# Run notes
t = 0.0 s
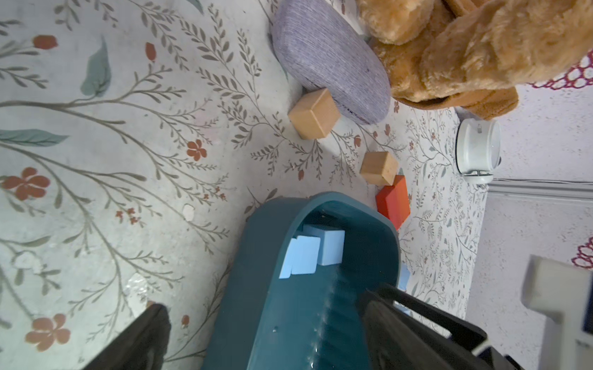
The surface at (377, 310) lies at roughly 101 mm from the camera.
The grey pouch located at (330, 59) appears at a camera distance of 195 mm.
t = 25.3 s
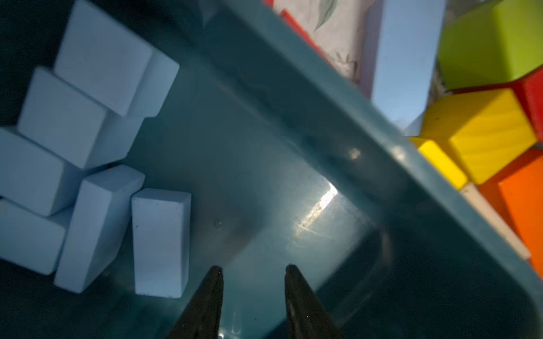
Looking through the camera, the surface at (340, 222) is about 119 mm away.
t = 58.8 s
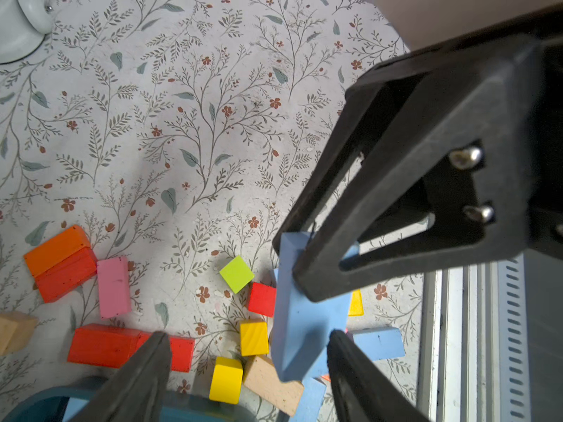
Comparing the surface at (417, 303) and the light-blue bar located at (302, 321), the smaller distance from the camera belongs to the light-blue bar located at (302, 321).
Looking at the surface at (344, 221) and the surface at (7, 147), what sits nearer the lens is the surface at (344, 221).
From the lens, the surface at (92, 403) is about 51 mm away.
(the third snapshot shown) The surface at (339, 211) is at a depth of 81 mm.
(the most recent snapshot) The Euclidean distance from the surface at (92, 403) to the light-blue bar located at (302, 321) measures 68 mm.
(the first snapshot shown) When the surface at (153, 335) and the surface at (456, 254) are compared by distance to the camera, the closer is the surface at (153, 335).
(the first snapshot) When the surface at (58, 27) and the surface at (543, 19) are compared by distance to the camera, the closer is the surface at (58, 27).
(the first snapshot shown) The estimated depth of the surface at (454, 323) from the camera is 202 mm.
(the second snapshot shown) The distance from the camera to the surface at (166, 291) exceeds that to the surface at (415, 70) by 25 mm.
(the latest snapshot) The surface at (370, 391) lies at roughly 70 mm from the camera.
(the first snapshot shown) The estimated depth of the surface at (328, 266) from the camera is 260 mm.
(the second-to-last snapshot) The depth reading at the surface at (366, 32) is 93 mm.
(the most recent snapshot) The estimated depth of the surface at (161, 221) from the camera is 280 mm.
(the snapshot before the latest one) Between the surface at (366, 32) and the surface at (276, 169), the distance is 79 mm.
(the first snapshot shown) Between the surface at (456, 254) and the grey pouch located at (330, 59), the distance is 532 mm.
